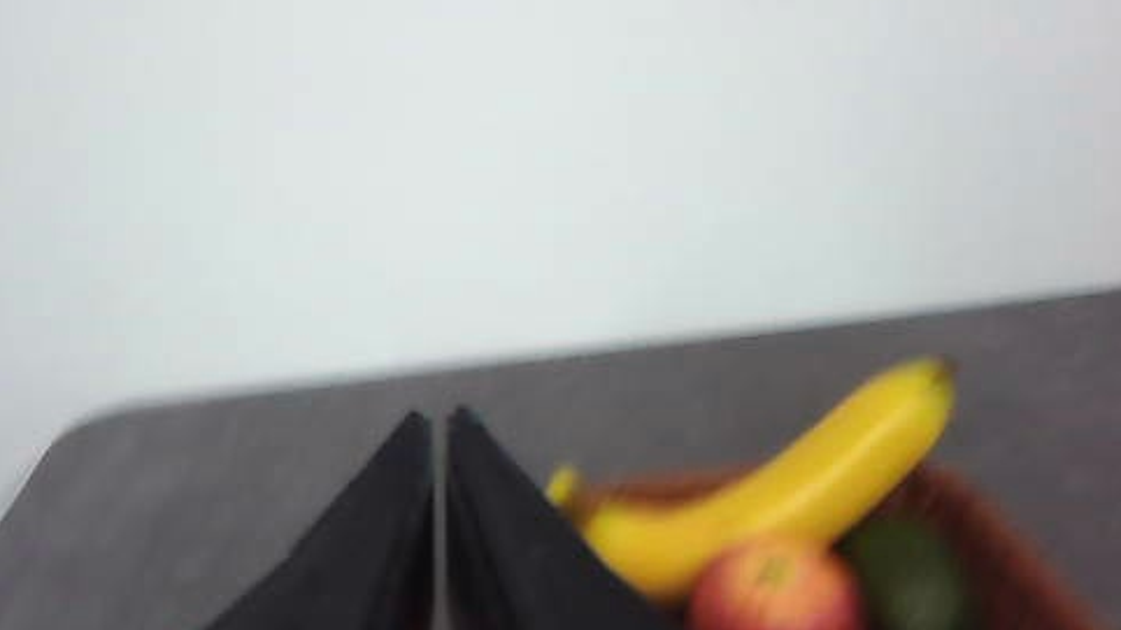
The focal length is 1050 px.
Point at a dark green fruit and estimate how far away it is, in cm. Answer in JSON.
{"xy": [917, 593], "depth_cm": 43.1}
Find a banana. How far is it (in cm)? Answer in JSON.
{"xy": [824, 482], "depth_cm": 47.1}
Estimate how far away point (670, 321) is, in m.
0.792
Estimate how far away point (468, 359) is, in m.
0.790
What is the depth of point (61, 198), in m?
0.747
